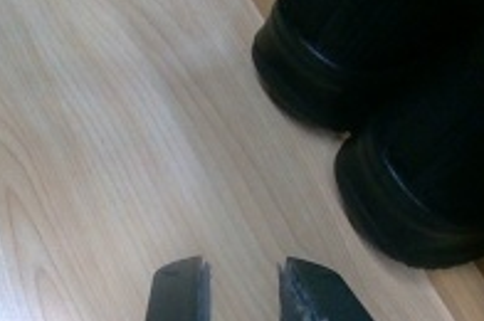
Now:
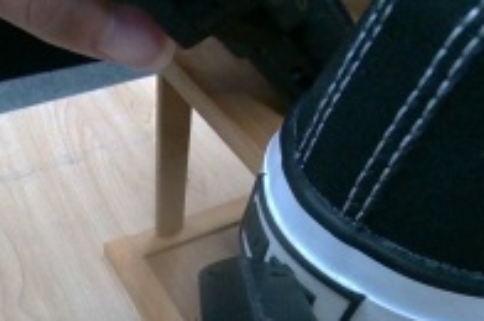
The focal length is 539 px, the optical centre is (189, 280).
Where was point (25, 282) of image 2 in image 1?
out of view
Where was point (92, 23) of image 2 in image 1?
out of view
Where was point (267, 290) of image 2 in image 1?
on the gripper
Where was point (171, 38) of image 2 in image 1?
out of view
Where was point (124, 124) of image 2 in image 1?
out of view
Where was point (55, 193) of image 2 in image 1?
out of view
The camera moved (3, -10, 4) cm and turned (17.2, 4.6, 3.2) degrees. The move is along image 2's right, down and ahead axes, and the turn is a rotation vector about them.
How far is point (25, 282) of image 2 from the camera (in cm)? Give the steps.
In image 1: out of view, so can't triangulate
Estimated depth ≈ 35.1 cm
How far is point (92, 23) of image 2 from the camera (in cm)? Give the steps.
In image 1: out of view, so can't triangulate
Estimated depth ≈ 12.6 cm
